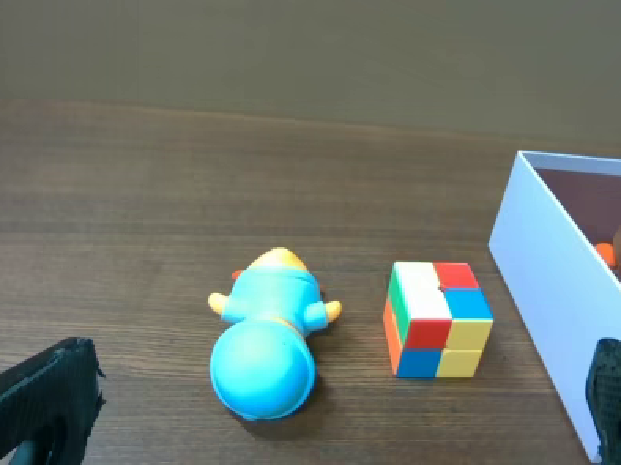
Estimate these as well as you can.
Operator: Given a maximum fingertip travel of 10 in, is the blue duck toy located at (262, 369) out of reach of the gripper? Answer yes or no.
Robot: No
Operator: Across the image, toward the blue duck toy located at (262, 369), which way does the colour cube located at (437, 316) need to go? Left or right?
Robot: Left
